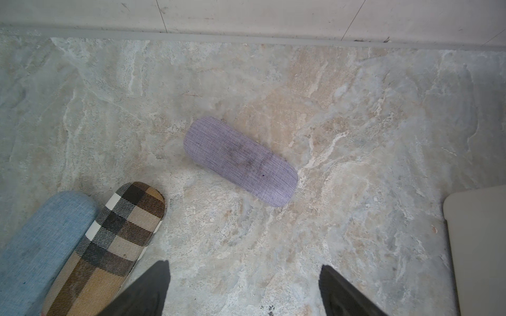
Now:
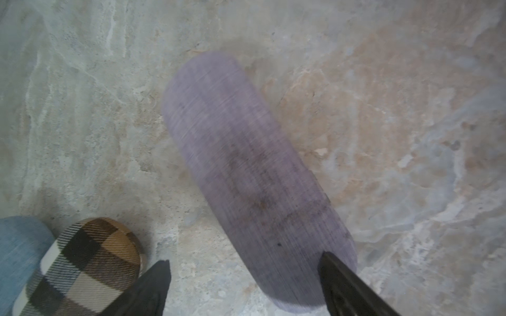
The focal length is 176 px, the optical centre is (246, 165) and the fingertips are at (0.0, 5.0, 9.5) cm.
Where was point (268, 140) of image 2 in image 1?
[240, 139]
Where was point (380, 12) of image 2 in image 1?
[274, 82]
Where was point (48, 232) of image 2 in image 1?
[93, 200]
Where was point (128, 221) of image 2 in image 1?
[152, 187]
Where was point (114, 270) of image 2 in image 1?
[153, 204]
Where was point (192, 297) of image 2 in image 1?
[194, 225]
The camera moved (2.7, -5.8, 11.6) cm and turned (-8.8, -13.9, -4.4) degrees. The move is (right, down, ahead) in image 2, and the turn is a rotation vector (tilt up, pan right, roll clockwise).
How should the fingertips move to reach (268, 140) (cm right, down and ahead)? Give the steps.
Match in image 1: (240, 139)
Lens distortion: small, but non-square pixels can throw off triangulation
Depth ≈ 9.8 cm
Right of the camera = (x − centre x) × depth / focal length = (268 − 246) × 9.8 / 176 = 1.2 cm
Down from the camera = (y − centre y) × depth / focal length = (140 − 165) × 9.8 / 176 = -1.4 cm
From the fingertips = (right, down, depth) − fingertips = (1.2, -1.4, 9.8) − (0.0, 5.0, 9.5) = (1.2, -6.4, 0.3) cm
If I closed now, would that point be between the fingertips? no
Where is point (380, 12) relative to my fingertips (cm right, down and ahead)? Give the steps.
Match in image 1: (274, 82)
Lens distortion: small
Corrected for the turn = (274, 82) rotated by (8.8, 13.9, 4.4) degrees = (335, 42)
Disparity in x = 335 − 380 = -45 px
Pixels from centre = 335 − 246 = 89 px
Depth = (focal length × move right − pixels from centre × move ahead) / disparity = (176 × 2.7 − 89 × 11.6) / (-45) = (475.2 − 1032.4) / (-45) = -557.2 / (-45) = 12.4 cm
Right of the camera ≈ 9.5 cm
Down from the camera ≈ -10.1 cm
From the fingertips = (right, down, depth) − fingertips = (9.5, -10.1, 12.4) − (0.0, 5.0, 9.5) = (9.5, -15.1, 2.9) cm
If I closed now, would that point be between the fingertips? no
